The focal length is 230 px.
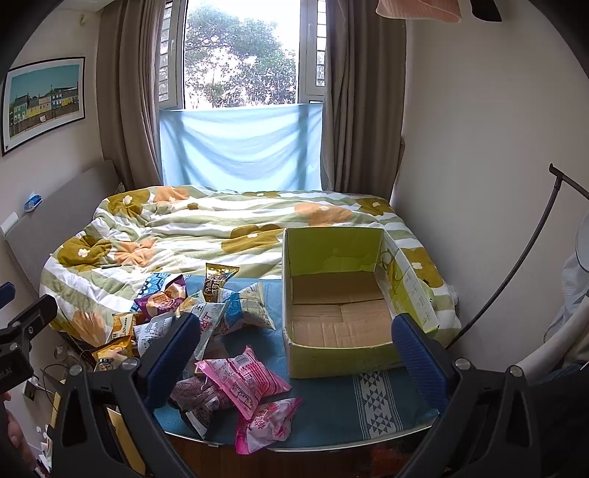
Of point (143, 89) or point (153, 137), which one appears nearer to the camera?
point (143, 89)

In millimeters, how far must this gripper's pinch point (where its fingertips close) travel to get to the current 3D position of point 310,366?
224

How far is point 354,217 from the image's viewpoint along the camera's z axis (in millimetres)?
1112

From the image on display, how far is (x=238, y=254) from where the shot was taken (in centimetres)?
88.5

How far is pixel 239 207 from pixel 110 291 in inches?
30.91

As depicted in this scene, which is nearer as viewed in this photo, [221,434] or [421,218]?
[221,434]

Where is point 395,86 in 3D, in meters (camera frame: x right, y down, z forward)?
(0.642, -1.051, 1.047)

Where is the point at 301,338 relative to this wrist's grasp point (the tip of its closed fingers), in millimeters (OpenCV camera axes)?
(11, 132, 282)

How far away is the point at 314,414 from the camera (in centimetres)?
29.1

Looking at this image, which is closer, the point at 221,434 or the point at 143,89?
the point at 221,434

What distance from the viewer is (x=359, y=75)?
1.029 m

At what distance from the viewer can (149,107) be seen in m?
1.031

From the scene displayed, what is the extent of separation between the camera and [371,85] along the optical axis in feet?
3.560

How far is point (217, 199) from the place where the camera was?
124.8 cm

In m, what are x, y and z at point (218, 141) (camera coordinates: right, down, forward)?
(-0.546, -0.779, 1.406)

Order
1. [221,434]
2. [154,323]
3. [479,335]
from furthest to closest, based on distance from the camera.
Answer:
[479,335] → [154,323] → [221,434]

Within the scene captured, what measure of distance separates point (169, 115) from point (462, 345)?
7.218 feet

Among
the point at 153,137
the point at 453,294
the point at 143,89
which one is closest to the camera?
the point at 453,294

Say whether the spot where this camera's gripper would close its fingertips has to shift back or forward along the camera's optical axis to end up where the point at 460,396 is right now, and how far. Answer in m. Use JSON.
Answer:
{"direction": "back", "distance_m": 0.083}

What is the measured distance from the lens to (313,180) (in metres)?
1.631

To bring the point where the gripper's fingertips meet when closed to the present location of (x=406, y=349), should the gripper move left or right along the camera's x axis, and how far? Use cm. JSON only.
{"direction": "right", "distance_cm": 5.2}

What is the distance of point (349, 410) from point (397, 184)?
4.756 feet

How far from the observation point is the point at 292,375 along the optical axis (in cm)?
33.3

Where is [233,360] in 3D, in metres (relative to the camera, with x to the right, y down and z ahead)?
(-0.094, 0.165, 0.304)

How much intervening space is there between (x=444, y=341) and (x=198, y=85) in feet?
6.483

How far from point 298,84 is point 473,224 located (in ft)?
4.409

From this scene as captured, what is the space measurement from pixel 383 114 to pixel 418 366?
1546 millimetres
